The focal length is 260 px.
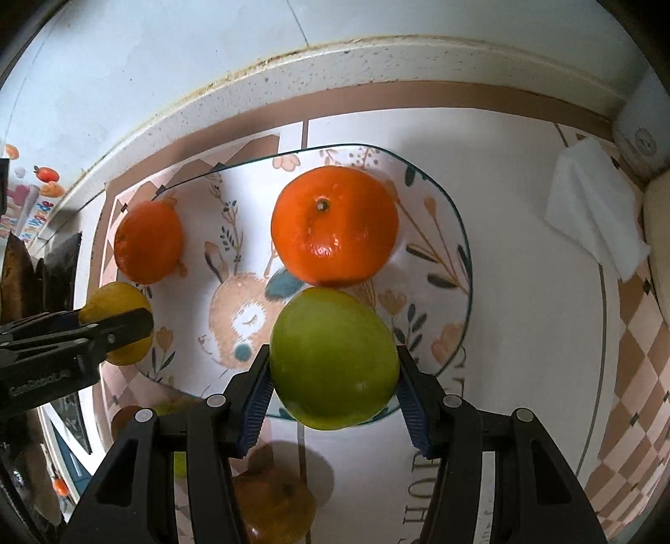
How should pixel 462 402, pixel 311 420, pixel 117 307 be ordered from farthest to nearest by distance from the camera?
1. pixel 117 307
2. pixel 311 420
3. pixel 462 402

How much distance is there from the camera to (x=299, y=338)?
91 mm

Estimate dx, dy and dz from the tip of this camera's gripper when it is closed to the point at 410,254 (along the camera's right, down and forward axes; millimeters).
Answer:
(42, -53, 11)

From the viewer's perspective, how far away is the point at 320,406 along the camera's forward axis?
86 mm

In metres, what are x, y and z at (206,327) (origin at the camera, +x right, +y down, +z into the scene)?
(-0.092, 0.032, 0.171)

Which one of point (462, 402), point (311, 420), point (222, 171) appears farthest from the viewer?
point (222, 171)

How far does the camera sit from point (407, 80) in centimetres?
16.6

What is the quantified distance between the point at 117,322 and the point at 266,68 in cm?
21.7

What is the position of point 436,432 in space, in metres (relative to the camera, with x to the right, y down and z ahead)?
(0.030, 0.043, 0.061)

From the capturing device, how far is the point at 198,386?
0.15m

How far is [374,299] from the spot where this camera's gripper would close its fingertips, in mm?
39

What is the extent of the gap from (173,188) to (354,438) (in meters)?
0.23

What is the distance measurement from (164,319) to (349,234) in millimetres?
174

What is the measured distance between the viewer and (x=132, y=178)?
24.4cm

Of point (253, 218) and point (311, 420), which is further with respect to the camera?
point (253, 218)

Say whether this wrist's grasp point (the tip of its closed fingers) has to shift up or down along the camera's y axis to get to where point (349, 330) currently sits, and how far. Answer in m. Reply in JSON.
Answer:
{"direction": "up", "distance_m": 0.020}

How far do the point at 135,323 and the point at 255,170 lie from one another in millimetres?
127

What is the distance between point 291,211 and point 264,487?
0.515 ft

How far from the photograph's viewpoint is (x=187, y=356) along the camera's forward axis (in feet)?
0.56

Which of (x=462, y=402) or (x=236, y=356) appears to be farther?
(x=236, y=356)

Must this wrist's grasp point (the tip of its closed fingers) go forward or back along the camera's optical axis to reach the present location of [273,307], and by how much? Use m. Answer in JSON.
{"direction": "forward", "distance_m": 0.031}

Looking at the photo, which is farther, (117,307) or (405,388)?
(117,307)

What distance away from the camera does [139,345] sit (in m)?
0.13

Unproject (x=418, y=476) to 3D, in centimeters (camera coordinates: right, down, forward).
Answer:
(5.6, 12.7, 13.0)

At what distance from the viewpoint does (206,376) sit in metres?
0.15

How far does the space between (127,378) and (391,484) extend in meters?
0.28

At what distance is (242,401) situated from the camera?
0.239 feet
